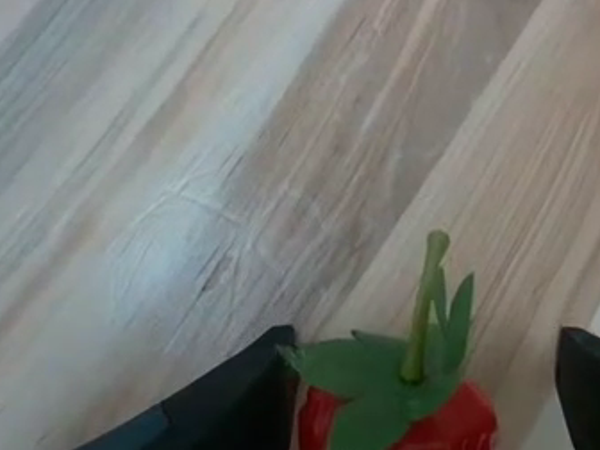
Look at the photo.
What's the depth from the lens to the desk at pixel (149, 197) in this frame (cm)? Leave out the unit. 11.0
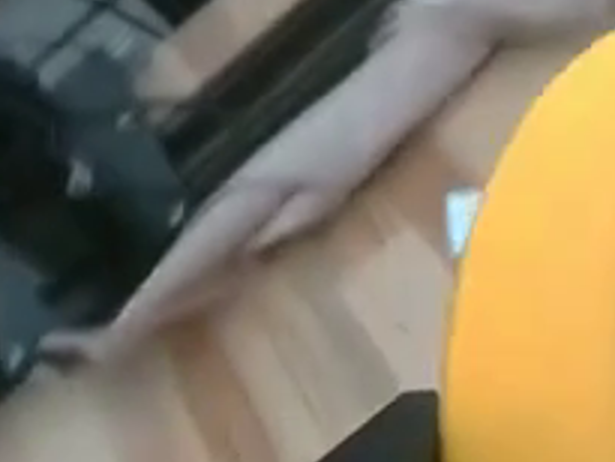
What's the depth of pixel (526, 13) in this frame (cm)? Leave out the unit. 44.2
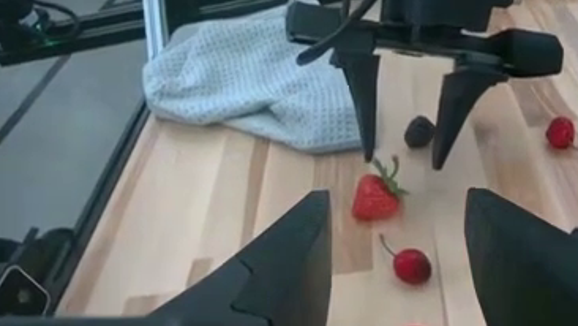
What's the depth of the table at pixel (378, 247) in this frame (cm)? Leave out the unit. 35.4
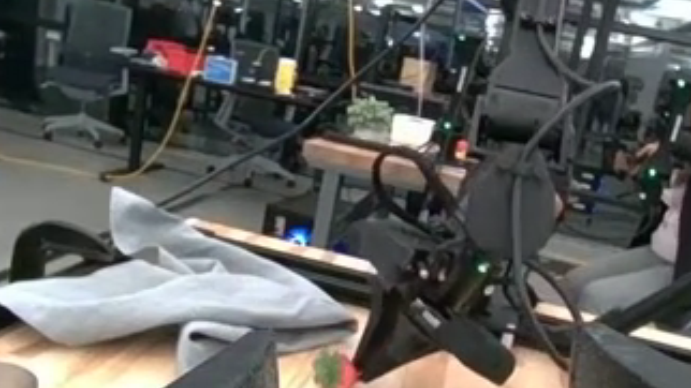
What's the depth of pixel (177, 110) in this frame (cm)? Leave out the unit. 503.6
